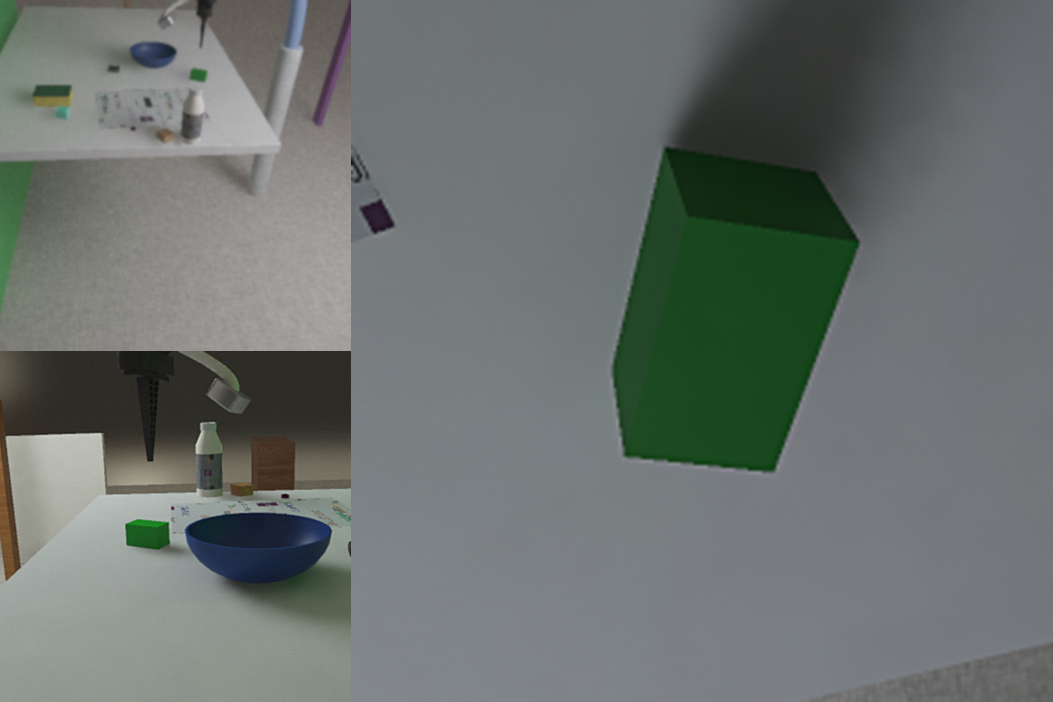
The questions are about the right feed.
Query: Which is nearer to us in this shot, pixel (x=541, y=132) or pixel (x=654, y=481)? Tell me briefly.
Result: pixel (x=541, y=132)
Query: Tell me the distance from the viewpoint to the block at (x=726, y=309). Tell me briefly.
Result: Around 0.173m.
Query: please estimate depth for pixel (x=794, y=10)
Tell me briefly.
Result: Approximately 0.179m.
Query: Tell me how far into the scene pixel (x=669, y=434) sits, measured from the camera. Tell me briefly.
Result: 0.186m, roughly.
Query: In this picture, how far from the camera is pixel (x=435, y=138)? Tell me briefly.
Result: Roughly 0.180m from the viewpoint.
